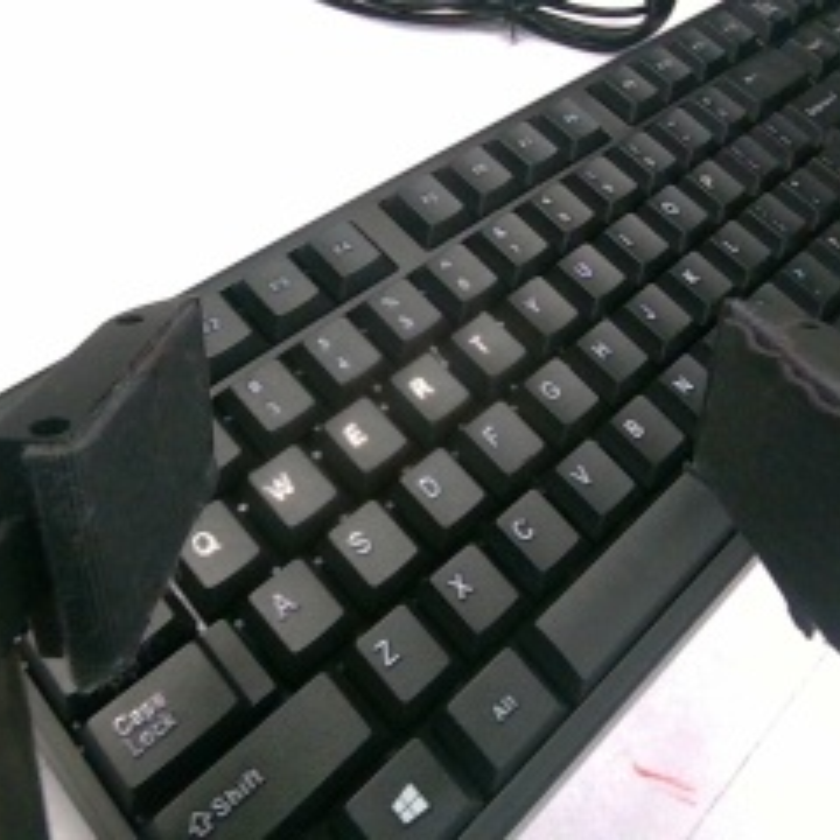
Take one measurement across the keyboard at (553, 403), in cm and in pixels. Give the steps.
Physical span ≈ 12.7 cm
Endpoints: (331, 211), (740, 566)
Apparent span = √((740 − 331)² + (566 − 211)²) = 542 px
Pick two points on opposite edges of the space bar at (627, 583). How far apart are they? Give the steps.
Physical span ≈ 1.6 cm
Endpoints: (601, 557), (658, 614)
Apparent span = √((658 − 601)² + (614 − 557)²) = 81 px
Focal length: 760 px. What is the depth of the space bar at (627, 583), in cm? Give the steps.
Distance = focal length × physical span / apparent span = 760 × 1.6 / 81 = 15.0 cm
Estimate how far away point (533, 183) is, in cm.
20.7
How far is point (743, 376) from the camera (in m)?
0.099
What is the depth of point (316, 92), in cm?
24.1
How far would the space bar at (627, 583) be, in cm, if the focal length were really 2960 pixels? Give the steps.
Distance = focal length × physical span / apparent span = 2960 × 1.6 / 81 = 58.5 cm
